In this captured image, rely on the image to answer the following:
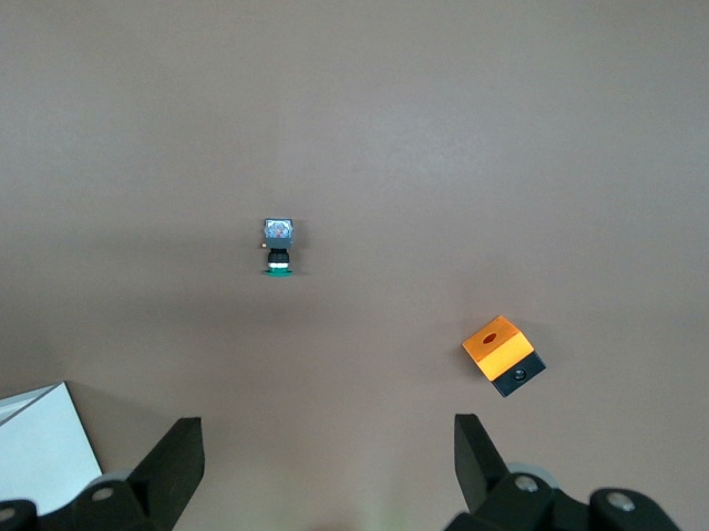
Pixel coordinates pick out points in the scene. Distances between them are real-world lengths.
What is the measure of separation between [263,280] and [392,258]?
0.612 ft

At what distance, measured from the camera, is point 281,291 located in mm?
613

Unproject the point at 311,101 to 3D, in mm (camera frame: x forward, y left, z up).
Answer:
(564, 59, 219)

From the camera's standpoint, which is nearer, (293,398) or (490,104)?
(490,104)

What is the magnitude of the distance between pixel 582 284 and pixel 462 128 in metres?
0.287

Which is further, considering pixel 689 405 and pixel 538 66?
pixel 689 405

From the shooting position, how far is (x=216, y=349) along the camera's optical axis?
2.059 ft

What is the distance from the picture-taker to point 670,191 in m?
0.601

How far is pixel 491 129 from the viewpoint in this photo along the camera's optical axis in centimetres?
57.8

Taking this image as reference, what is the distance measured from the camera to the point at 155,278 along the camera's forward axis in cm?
60.5

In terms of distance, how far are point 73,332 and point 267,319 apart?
0.926 ft

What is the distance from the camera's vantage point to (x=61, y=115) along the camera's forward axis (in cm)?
55.9

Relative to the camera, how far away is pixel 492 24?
55.2 centimetres

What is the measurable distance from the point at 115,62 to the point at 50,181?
7.23 inches

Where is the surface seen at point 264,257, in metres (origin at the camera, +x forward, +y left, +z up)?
(0.603, 0.130, 0.014)

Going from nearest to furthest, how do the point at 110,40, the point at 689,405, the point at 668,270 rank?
the point at 110,40 < the point at 668,270 < the point at 689,405

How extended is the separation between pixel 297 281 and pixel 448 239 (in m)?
0.221

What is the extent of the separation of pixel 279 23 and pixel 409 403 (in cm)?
56.1

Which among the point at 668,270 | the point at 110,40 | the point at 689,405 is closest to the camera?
the point at 110,40

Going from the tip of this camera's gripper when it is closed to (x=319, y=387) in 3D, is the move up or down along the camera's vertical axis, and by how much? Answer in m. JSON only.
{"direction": "down", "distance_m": 0.122}

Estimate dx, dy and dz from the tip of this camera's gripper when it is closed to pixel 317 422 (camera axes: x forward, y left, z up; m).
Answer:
(0.491, 0.050, -0.178)

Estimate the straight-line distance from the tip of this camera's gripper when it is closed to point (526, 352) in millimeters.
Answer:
463

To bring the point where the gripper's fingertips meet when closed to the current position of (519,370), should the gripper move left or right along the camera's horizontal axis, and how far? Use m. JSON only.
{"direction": "right", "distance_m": 0.225}

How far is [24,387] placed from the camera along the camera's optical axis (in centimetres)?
63.0

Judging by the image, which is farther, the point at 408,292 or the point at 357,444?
the point at 357,444

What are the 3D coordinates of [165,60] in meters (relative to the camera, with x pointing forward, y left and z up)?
(0.549, 0.247, 0.268)

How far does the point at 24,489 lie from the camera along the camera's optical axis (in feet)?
1.713
